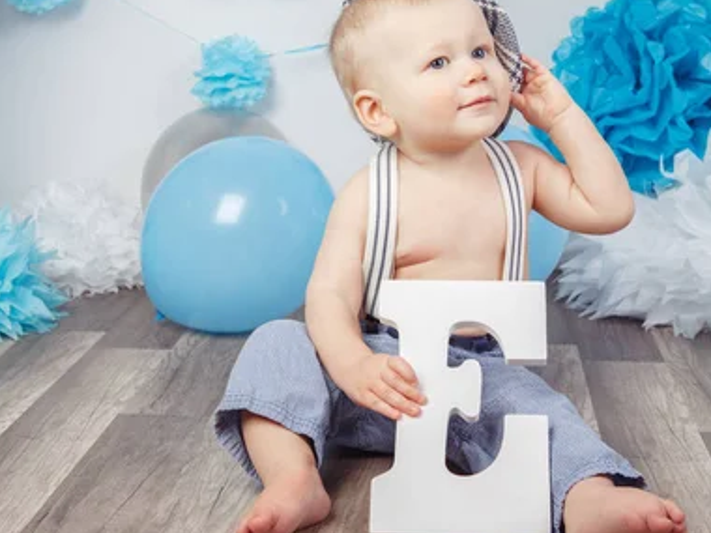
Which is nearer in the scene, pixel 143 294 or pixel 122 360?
pixel 122 360

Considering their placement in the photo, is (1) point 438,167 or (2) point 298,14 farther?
(2) point 298,14

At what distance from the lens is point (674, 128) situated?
2.35 meters

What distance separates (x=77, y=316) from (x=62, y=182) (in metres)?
0.48

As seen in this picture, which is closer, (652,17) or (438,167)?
(438,167)

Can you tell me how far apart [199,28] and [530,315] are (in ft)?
5.04

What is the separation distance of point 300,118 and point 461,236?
1.26 metres

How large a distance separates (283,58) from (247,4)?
13cm

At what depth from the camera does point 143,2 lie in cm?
273

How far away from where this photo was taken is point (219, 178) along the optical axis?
2.10 m

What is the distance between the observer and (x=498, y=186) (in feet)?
5.13

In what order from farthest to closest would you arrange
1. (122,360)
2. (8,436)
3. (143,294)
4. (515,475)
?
1. (143,294)
2. (122,360)
3. (8,436)
4. (515,475)

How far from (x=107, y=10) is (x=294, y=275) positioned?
947mm

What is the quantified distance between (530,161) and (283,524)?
56 cm

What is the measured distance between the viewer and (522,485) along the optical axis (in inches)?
53.2

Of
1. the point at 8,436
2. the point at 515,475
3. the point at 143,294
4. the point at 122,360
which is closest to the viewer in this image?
the point at 515,475

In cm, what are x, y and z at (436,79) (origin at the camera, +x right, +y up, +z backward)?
(9, 21, -145)

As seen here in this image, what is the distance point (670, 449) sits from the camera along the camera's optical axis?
1.63 meters

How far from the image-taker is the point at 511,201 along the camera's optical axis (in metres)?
1.56

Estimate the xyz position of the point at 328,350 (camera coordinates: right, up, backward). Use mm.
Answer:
(-30, -93, -1457)

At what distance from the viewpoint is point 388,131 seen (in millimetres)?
1514

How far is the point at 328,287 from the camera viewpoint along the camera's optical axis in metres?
1.51

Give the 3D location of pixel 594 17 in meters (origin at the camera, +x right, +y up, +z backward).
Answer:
(0.44, 0.46, -2.43)
